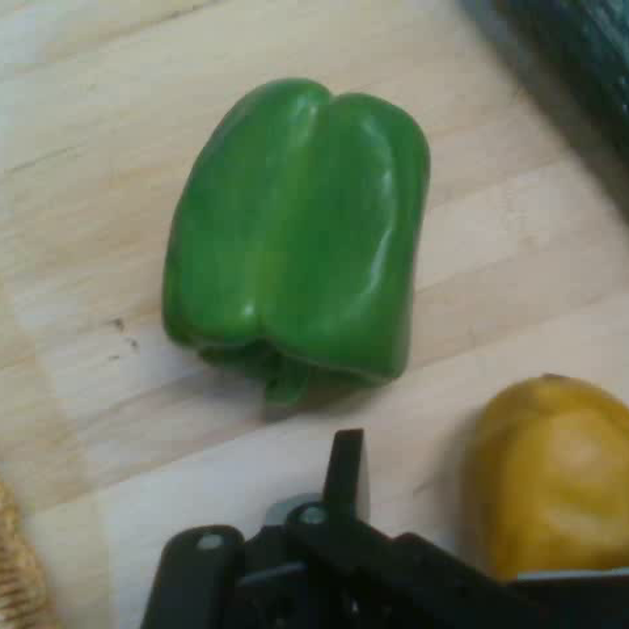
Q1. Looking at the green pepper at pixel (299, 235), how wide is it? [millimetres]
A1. about 62 millimetres

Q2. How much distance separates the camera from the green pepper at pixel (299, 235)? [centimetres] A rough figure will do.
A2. about 20 centimetres

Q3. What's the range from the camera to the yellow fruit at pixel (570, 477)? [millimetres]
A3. about 185 millimetres

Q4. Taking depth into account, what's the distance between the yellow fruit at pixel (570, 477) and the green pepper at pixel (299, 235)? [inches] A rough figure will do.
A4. about 3 inches

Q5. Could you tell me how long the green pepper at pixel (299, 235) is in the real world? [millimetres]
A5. about 90 millimetres

